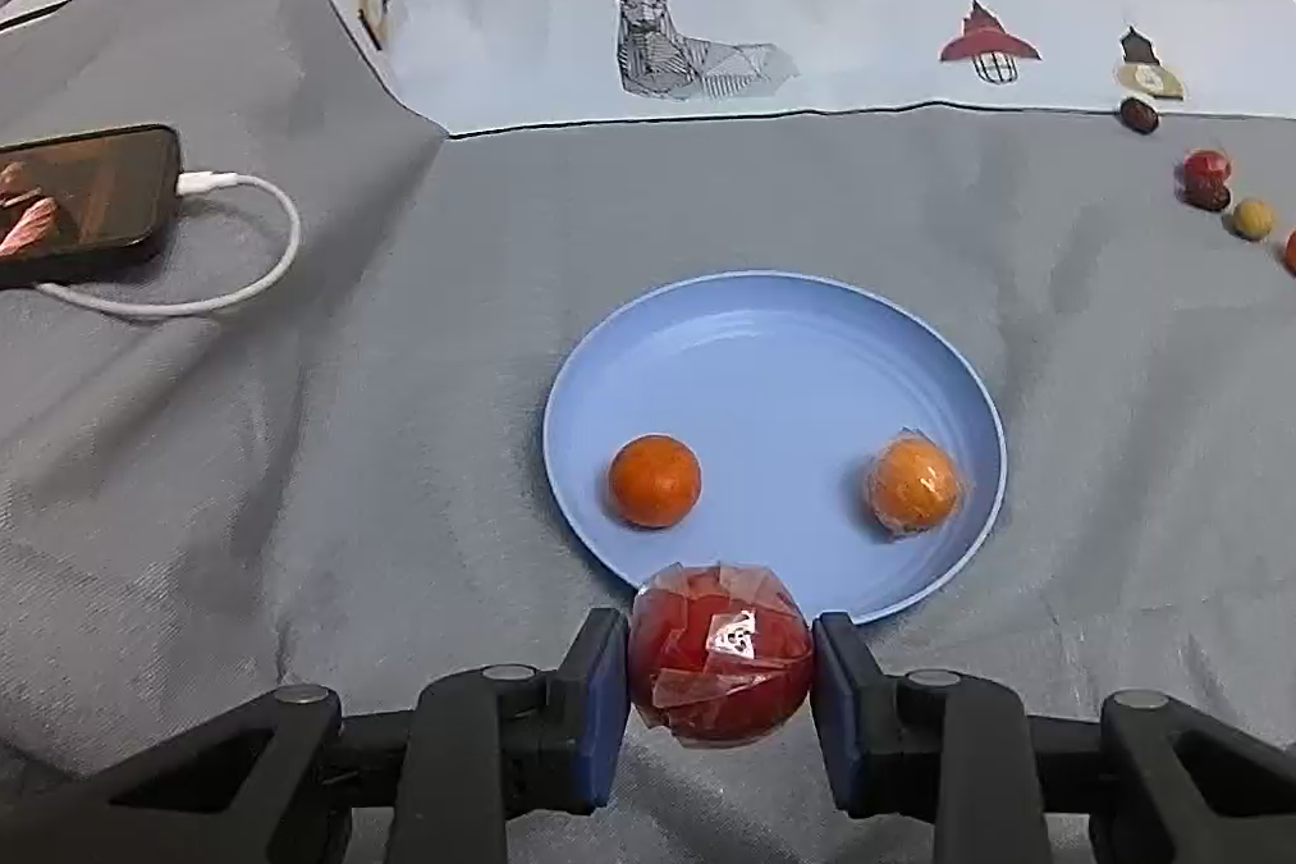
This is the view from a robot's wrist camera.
Should a gripper that must stay clear of the orange fruit at (x=655, y=475) avoid moving right from the phone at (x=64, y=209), as seen by the camera?
=> Yes.
A robot computes the horizontal offset from the phone to the orange fruit at (x=655, y=475) in image pixels, with x increasing rightward. Is that offset positive or negative?
=> Positive.
Trimming the picture strip by strip from its bottom, does the phone survive longer than the orange fruit at (x=655, y=475)?
=> Yes.
